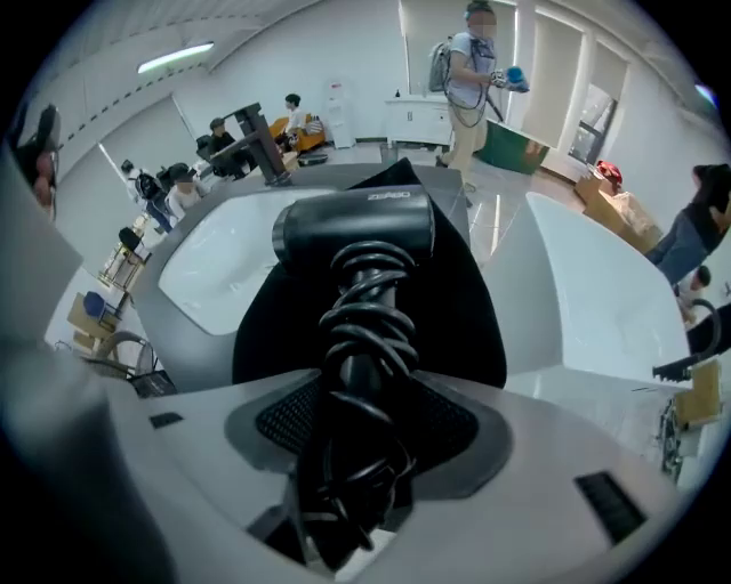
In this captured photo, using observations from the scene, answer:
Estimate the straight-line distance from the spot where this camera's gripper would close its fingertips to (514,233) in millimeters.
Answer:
895

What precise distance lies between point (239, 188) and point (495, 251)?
3.866 feet

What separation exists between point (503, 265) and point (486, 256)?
445mm

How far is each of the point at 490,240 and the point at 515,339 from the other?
986 mm

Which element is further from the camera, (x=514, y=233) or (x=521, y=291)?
(x=514, y=233)

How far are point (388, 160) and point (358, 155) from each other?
2.634 feet

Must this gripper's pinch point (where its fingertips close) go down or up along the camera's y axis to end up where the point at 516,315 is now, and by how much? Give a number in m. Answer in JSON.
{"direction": "down", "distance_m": 0.049}

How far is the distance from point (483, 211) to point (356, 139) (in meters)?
2.74

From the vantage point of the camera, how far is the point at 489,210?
4.320 feet

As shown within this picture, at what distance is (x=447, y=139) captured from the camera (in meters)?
1.84

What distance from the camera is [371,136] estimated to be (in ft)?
8.22

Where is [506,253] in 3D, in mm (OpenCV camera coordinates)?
(667, -158, 677)

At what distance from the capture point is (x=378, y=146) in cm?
241.0

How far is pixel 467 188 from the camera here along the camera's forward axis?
151.1 centimetres

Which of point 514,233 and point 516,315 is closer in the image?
point 516,315

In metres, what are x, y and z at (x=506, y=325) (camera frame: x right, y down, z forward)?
(0.544, 0.151, 0.550)

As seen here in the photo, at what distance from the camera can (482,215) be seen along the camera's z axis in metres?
1.29

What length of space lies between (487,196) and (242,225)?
80.33 inches

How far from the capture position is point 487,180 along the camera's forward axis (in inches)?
62.76

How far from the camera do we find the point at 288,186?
1.062ft

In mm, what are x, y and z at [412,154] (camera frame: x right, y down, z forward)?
(669, -1891, 2053)

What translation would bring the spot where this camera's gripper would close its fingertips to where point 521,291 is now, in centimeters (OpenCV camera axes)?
(56.8, -3.6, 39.0)

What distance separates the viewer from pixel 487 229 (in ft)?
3.93
